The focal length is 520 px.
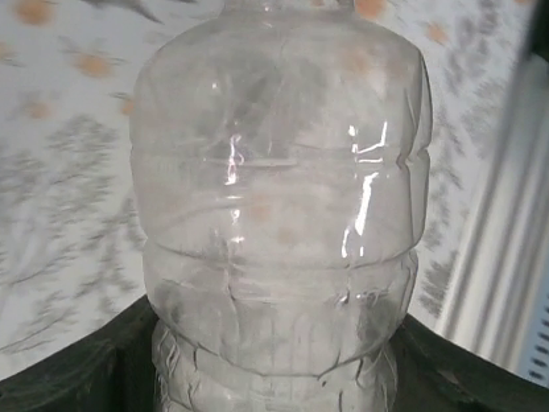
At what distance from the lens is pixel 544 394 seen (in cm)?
7.5

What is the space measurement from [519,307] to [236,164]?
395mm

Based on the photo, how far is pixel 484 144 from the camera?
16.42 inches

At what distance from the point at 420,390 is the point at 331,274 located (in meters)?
0.03

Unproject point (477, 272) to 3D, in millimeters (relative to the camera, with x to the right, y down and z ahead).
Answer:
(159, 53, 406)

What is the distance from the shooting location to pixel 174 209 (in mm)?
102

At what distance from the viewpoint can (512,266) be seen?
1.382ft

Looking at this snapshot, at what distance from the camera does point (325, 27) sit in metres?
0.10

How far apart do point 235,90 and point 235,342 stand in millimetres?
49

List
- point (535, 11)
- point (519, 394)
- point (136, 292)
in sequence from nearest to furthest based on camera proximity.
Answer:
point (519, 394), point (136, 292), point (535, 11)

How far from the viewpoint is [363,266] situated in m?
0.10

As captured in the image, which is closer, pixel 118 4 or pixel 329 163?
pixel 329 163

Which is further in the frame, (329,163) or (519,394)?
(329,163)

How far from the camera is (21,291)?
280 mm

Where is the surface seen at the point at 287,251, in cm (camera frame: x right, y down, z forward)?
(0.2, 0.9, 9.8)

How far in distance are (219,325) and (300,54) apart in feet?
0.18

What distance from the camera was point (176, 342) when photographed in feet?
0.36

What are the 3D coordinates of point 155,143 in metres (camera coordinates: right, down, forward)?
(-0.024, -0.012, 0.103)

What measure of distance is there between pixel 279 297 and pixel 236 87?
0.133 ft

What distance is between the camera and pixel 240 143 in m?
0.10

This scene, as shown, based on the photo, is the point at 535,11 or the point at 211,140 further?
the point at 535,11

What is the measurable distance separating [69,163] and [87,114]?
0.03 meters

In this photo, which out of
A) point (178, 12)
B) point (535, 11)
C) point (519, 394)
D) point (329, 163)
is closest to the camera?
point (519, 394)
